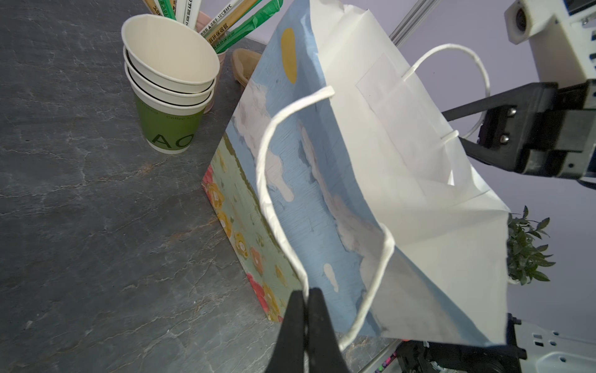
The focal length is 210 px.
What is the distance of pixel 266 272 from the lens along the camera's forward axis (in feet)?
0.79

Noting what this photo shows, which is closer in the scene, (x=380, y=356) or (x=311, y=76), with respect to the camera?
(x=311, y=76)

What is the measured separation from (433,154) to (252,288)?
0.887 ft

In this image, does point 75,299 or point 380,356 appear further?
point 380,356

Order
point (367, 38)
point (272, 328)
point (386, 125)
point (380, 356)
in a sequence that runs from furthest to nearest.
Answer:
point (380, 356)
point (272, 328)
point (386, 125)
point (367, 38)

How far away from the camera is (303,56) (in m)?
0.12

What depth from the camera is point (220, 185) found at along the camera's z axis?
25.4 cm

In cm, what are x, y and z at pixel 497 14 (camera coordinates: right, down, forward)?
(50.7, -41.1, 54.2)

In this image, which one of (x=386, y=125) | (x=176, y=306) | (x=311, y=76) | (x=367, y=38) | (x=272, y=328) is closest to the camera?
(x=311, y=76)

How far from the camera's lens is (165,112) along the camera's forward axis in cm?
23.7

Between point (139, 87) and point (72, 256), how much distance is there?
18.0 cm

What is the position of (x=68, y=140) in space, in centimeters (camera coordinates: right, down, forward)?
(-28.9, -5.0, 25.9)

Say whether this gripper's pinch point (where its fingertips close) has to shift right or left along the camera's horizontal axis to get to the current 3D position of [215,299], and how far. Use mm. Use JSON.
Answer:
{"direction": "left", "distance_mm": 110}

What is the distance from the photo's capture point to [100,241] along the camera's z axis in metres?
0.23

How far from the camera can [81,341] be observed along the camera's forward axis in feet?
0.65

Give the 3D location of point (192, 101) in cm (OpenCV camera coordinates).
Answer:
(-12.3, -8.7, 23.6)

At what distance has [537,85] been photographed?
0.529 ft

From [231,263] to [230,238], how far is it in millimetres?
34

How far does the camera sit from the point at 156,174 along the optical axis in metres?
0.29

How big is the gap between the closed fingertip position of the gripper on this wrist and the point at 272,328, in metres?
0.24

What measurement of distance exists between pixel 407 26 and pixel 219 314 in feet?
2.97

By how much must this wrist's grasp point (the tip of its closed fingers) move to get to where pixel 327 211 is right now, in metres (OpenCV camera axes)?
(0.018, -0.033, 0.047)

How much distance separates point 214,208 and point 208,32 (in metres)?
0.25

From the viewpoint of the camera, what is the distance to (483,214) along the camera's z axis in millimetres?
169

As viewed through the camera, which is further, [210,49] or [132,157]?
[132,157]

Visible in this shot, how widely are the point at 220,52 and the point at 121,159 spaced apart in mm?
192

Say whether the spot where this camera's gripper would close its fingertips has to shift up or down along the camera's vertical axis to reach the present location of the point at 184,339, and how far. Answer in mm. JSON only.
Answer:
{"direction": "down", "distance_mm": 113}
